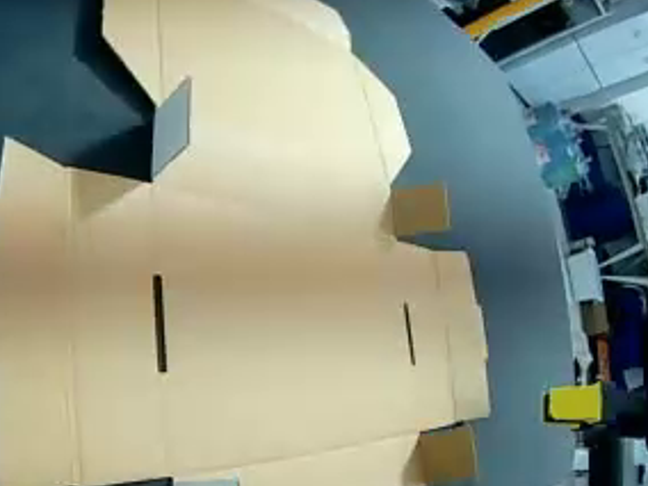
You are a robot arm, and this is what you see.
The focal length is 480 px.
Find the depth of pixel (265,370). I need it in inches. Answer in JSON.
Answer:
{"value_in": 9.3}
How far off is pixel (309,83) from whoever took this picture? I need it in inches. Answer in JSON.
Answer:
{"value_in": 13.4}
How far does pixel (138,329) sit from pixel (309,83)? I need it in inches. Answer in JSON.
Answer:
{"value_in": 8.9}
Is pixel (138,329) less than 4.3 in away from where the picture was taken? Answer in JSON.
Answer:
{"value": false}
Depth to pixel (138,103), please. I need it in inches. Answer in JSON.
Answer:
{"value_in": 9.1}
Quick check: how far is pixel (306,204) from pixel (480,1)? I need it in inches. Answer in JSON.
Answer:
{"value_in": 140.7}
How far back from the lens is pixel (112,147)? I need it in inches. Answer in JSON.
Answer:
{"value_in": 8.4}
